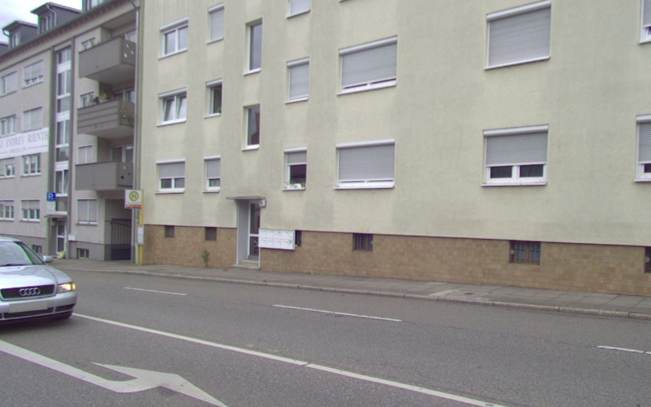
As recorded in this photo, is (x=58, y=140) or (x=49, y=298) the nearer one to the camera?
(x=49, y=298)

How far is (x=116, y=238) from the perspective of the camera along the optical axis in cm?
2657

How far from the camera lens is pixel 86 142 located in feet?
90.3

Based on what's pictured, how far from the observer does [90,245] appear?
2697 cm

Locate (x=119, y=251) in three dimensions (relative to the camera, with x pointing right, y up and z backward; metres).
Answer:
(-10.43, -2.44, -26.60)

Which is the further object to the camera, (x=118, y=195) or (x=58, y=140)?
(x=58, y=140)

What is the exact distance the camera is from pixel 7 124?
3572 cm

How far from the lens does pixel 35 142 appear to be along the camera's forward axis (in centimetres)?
3204

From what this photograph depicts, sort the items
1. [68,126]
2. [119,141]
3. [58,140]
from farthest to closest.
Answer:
[58,140], [68,126], [119,141]

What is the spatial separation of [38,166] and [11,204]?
4737 millimetres

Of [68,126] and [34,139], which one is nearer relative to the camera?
[68,126]

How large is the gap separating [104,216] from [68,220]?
12.5 feet

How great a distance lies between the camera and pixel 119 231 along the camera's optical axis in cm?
2671

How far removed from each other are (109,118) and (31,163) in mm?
12360

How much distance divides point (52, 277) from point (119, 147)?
19.3 m

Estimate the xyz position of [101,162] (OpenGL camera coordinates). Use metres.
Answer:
(-11.50, 2.03, -27.05)

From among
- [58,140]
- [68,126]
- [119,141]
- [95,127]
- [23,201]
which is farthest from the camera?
[23,201]

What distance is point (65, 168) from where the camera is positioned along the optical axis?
29542 millimetres

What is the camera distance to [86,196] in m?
27.3

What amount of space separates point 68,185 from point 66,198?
2969mm

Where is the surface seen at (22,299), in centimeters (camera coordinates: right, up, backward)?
(-466, -145, -808)

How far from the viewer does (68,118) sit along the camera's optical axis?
2943 cm

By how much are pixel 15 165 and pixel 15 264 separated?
95.9 feet
